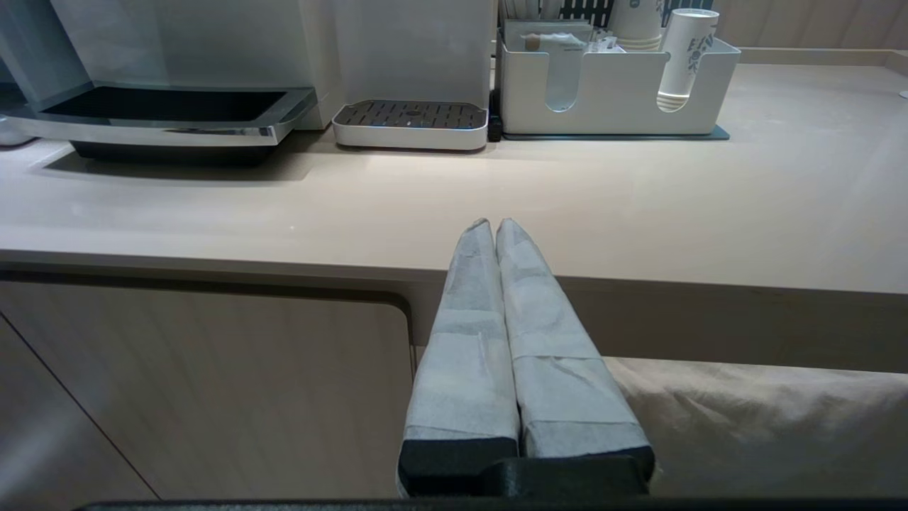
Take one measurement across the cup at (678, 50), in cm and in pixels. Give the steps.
Actual size ≈ 4.7 cm
Opposite edges: (661, 47), (702, 56)
Size in pixels = √((702 - 661)² + (56 - 47)²) = 42 px
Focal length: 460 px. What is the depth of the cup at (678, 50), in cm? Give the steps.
Distance from the camera = focal length · actual size / size in pixels = 460 · 4.7 / 42 = 51.5 cm
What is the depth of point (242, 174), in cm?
50.2
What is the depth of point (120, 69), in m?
0.553
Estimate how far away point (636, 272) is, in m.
0.368
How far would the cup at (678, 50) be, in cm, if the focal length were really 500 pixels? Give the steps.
Distance from the camera = focal length · actual size / size in pixels = 500 · 4.7 / 42 = 56.0 cm
